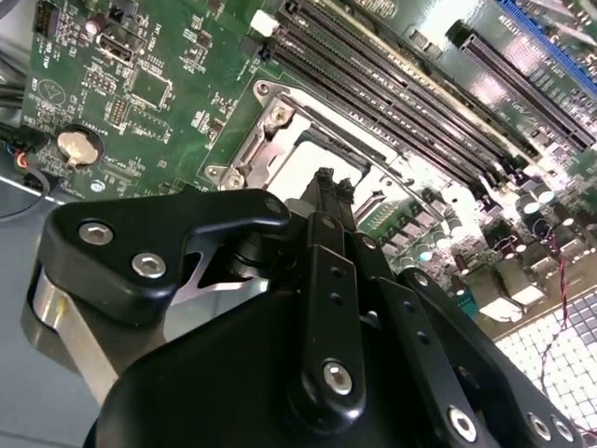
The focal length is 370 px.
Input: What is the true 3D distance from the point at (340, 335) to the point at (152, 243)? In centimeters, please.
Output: 4.3 centimeters
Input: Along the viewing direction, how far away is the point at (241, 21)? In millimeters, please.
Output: 155 millimeters
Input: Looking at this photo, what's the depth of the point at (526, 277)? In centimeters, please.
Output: 22.6 centimeters
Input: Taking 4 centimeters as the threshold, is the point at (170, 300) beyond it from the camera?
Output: Yes
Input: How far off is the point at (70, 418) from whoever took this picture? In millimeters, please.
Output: 153 millimeters
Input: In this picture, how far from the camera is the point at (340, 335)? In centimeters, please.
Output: 7.2 centimeters
